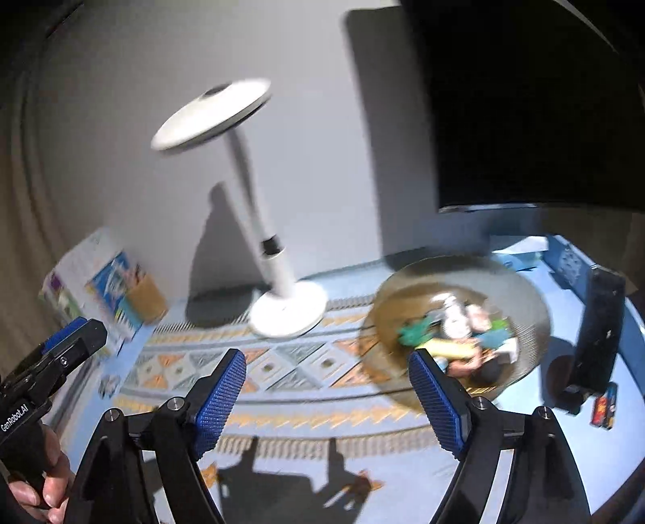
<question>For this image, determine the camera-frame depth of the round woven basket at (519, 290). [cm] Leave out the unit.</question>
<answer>31.3</answer>
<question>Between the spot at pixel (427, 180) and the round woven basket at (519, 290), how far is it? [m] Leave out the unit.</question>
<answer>0.265</answer>
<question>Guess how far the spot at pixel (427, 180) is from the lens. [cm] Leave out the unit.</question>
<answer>42.1</answer>
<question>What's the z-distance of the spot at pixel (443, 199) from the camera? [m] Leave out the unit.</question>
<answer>0.341</answer>
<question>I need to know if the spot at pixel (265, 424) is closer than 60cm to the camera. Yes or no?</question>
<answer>yes</answer>
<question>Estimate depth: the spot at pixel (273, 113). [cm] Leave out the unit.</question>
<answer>35.9</answer>
